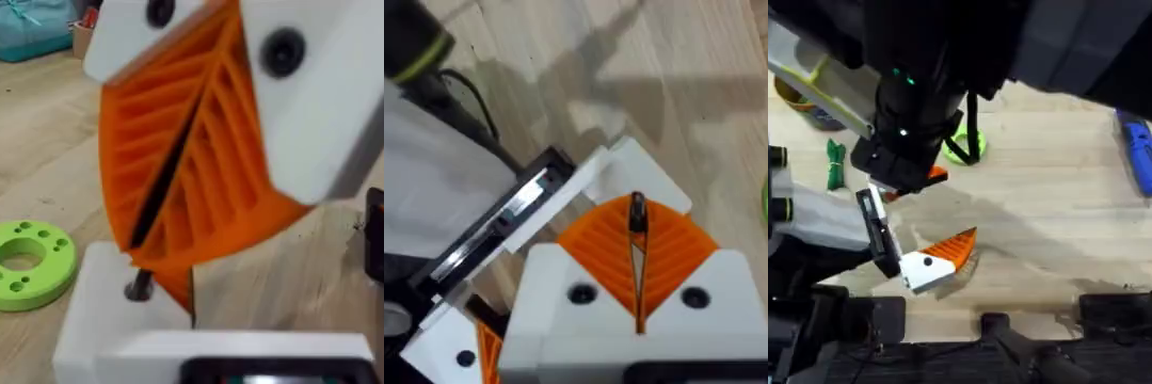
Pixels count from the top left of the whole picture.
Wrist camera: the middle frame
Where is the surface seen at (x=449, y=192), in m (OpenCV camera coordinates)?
(-0.054, 0.000, 0.177)

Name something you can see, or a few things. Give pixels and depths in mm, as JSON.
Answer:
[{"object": "screw", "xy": [637, 213], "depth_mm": 175}]

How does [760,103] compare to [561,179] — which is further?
[760,103]

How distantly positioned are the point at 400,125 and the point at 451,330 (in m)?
0.132

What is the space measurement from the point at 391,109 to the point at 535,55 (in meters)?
0.252

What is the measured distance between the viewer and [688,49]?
0.339 meters

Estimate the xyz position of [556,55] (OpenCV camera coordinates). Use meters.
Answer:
(-0.017, -0.125, 0.361)

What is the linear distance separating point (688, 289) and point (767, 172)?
265 mm

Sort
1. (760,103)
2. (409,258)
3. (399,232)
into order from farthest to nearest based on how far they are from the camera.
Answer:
(409,258)
(760,103)
(399,232)

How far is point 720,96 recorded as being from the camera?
0.344 meters

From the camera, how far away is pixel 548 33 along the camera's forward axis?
0.357 metres

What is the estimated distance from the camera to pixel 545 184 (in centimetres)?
20.1

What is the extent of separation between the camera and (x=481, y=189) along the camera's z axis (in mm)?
192

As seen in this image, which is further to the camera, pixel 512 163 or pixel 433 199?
pixel 512 163

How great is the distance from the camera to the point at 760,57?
330 millimetres

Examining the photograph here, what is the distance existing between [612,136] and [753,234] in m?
0.171

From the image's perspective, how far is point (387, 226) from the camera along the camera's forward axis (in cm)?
16.4

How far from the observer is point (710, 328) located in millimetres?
114
